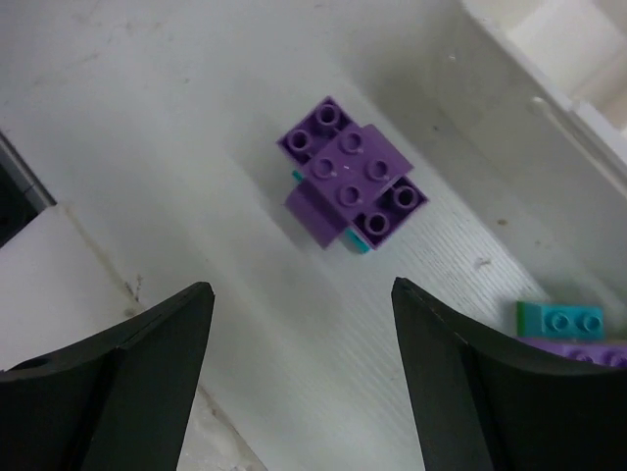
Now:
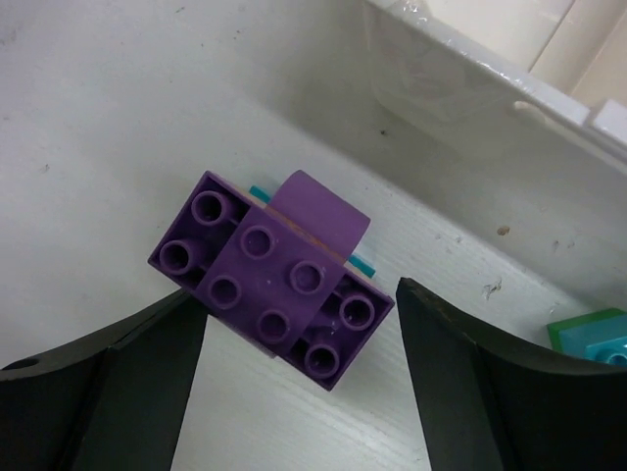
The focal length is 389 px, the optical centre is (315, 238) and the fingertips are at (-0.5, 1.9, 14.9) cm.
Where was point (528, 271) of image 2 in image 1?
[513, 258]
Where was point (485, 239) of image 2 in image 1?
[487, 225]
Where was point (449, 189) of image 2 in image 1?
[470, 181]
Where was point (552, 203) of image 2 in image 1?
[542, 208]
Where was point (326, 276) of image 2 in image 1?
[391, 172]
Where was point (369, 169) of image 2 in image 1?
[419, 151]
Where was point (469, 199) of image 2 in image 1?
[483, 192]
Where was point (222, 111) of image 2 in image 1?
[326, 81]
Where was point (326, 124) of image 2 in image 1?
[397, 110]
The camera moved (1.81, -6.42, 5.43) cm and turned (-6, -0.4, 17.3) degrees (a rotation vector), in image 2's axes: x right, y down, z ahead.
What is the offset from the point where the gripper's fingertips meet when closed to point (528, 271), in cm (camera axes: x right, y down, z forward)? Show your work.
Match in image 1: (513, 258)
Lens distortion: small
With the camera's turn undone = (513, 258) rotated by (6, 0.4, -17.3) degrees = (509, 157)
Parallax in y = 157 - 271 = -114 px
Pixels from centre = 157 - 238 = -81 px
Depth = (focal length * move down - pixels from centre * move ahead) / parallax = (389 * (-6.42) - (-81) * 5.43) / (-114) = (-2497.38 - (-439.83)) / (-114) = -2057.55 / (-114) = 18.0 cm
Right of the camera = (x - centre x) * depth / focal length = (528 - 315) * 18.0 / 389 = 9.9 cm
Down from the camera = (y - centre y) * depth / focal length = (271 - 238) * 18.0 / 389 = 1.5 cm
From the fingertips = (right, down, depth) - fingertips = (9.9, 1.5, 18.0) - (-0.5, 1.9, 14.9) = (10.4, -0.4, 3.1) cm
Between the fingers? no
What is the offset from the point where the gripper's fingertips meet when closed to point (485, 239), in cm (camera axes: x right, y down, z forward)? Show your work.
Match in image 1: (487, 225)
Lens distortion: small
With the camera's turn undone = (487, 225) rotated by (6, 0.4, -17.3) degrees = (475, 132)
Parallax in y = 132 - 239 = -107 px
Pixels from centre = 132 - 238 = -106 px
Depth = (focal length * move down - pixels from centre * move ahead) / parallax = (389 * (-6.42) - (-106) * 5.43) / (-107) = (-2497.38 - (-575.58)) / (-107) = -1921.8 / (-107) = 18.0 cm
Right of the camera = (x - centre x) * depth / focal length = (485 - 315) * 18.0 / 389 = 7.9 cm
Down from the camera = (y - centre y) * depth / focal length = (239 - 238) * 18.0 / 389 = 0.0 cm
From the fingertips = (right, down, depth) - fingertips = (7.9, 0.0, 18.0) - (-0.5, 1.9, 14.9) = (8.4, -1.9, 3.1) cm
Between the fingers? no
